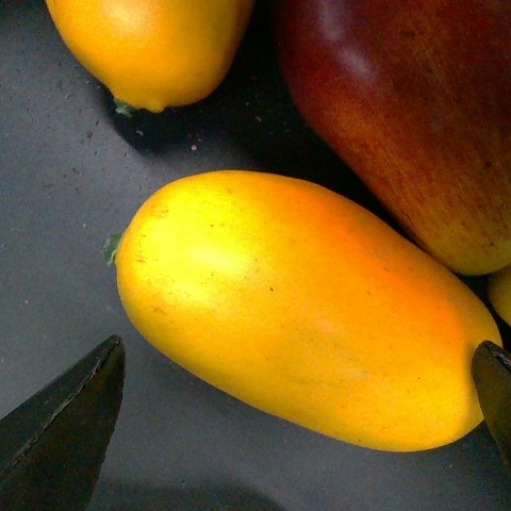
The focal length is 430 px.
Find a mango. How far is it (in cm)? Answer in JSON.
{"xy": [295, 308], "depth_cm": 9.1}
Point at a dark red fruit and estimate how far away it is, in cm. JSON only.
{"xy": [434, 118], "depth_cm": 9.4}
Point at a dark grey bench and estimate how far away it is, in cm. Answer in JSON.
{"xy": [7, 213], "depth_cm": 13.4}
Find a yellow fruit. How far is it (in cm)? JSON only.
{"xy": [151, 43], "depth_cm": 9.4}
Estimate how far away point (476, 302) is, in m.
0.114
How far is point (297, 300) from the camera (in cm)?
9.1
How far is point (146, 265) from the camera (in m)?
0.094
